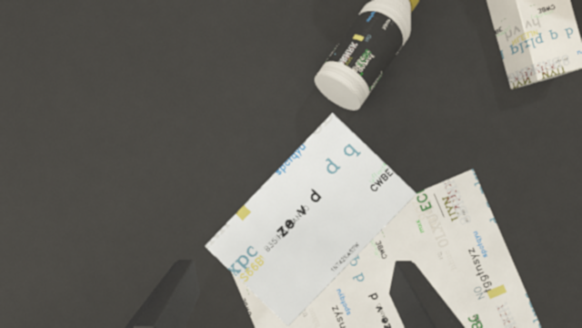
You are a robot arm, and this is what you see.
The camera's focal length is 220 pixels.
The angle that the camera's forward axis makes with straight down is 1 degree.
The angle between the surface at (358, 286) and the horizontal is 0 degrees.
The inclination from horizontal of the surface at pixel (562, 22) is 0 degrees.
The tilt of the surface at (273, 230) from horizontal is 0 degrees.
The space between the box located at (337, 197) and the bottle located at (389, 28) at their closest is 5.1 centimetres.
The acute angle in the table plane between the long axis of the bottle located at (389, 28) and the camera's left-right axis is 55 degrees.
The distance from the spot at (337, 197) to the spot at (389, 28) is 17.2 centimetres.
